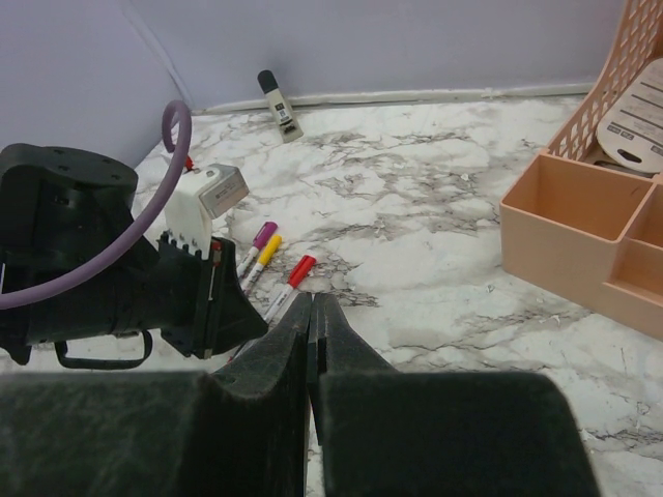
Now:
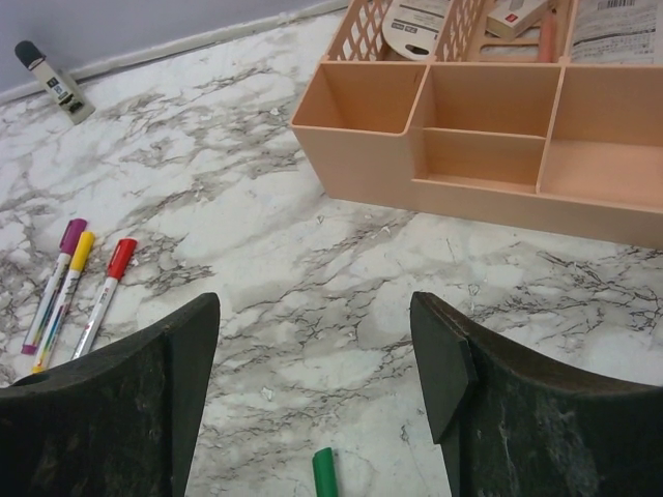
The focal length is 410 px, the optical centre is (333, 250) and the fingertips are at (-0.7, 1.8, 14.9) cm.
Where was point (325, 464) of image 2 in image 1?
out of view
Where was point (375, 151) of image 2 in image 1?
[576, 248]
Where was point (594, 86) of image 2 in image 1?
out of view
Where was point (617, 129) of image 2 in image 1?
out of view
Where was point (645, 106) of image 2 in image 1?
out of view
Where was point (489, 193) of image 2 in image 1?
out of view
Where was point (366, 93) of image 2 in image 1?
[574, 190]
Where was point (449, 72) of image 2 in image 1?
out of view
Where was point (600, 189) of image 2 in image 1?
out of view
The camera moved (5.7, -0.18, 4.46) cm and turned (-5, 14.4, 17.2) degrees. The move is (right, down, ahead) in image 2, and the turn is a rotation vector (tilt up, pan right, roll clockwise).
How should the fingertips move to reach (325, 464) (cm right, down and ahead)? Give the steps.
Same point in image 1: out of view, so can't triangulate
Estimated depth: about 24.9 cm
Right of the camera = (x - centre x) * depth / focal length = (325 - 333) * 24.9 / 410 = -0.5 cm
Down from the camera = (y - centre y) * depth / focal length = (464 - 250) * 24.9 / 410 = 13.0 cm
From the fingertips = (right, down, depth) - fingertips = (-0.5, 13.0, 24.9) - (-0.7, 1.8, 14.9) = (0.2, 11.2, 10.0) cm
Is that point where the fingertips would close? no
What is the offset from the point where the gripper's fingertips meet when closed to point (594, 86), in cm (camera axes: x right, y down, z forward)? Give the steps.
Same point in image 1: out of view, so can't triangulate
Estimated depth: about 23.8 cm
Right of the camera: about 15.4 cm
Down from the camera: about -9.7 cm
From the fingertips = (right, down, depth) - fingertips = (15.4, -9.7, 23.8) - (-0.7, 1.8, 14.9) = (16.1, -11.5, 8.9) cm
Is that point where the fingertips would close? no
